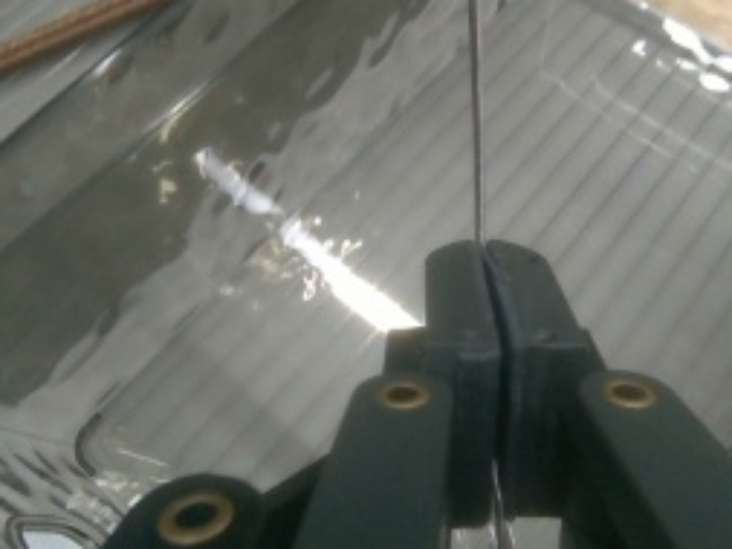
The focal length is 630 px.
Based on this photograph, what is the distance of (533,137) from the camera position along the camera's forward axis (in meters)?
0.221

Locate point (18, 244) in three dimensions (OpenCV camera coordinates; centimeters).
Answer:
(-7.3, -0.7, 13.9)

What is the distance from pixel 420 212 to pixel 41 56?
0.162 m

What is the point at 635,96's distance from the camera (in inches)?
8.82

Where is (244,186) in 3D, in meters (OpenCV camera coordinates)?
(-0.037, -0.027, 0.196)

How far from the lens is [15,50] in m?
0.252

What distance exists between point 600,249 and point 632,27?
10.0 centimetres

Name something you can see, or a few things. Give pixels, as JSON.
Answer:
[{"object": "thin metal rod", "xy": [475, 76]}]

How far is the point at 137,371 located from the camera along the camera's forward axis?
200 mm

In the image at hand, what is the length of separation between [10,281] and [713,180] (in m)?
0.211

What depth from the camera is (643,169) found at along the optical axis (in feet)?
0.696

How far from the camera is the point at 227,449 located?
18.9 centimetres

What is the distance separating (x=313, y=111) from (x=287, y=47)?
0.093 feet

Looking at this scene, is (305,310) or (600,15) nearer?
(305,310)

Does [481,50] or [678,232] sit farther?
[481,50]

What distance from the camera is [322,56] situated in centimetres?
19.3

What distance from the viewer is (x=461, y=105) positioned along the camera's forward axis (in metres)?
0.228
